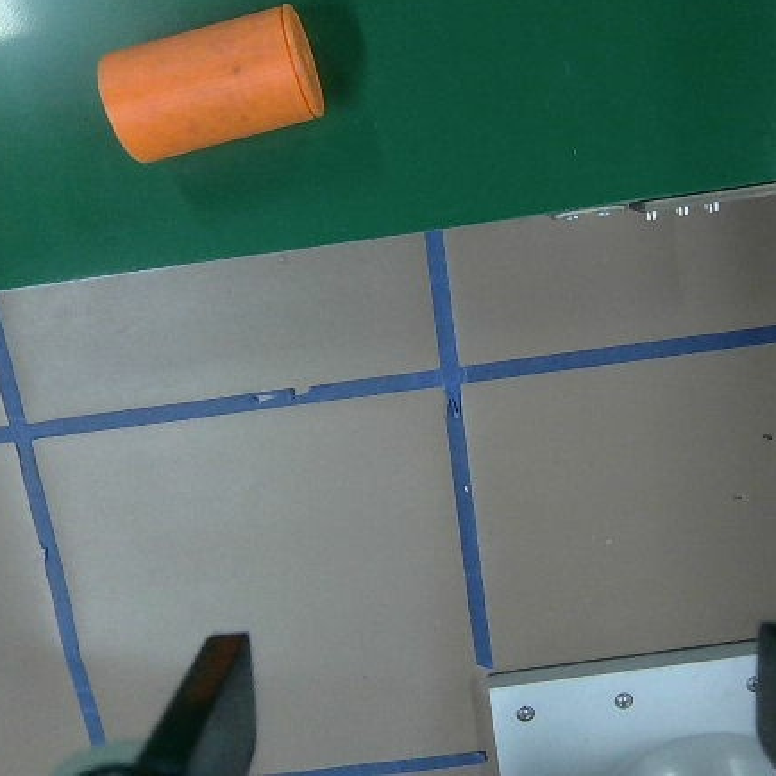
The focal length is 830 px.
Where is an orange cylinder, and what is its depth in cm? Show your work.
Position in the image: (229, 79)
Endpoints: (107, 114), (312, 57)
Size in pixels = √((312 − 107)² + (114 − 57)²) = 213 px
Actual size ≈ 8.7 cm
Depth = focal length × actual size ÷ size in pixels = 830 × 8.7 ÷ 213 = 33.9 cm
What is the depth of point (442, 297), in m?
0.46
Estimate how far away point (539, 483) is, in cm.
48.2
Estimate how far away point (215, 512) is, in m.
0.48
